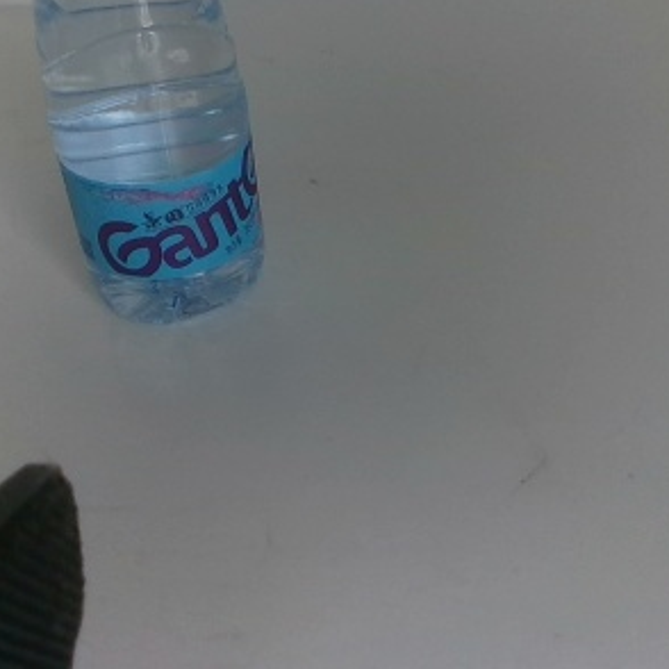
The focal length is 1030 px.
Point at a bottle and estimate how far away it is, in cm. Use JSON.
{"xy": [137, 51], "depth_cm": 31.5}
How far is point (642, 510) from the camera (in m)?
0.285
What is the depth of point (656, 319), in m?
0.352
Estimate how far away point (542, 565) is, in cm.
27.1
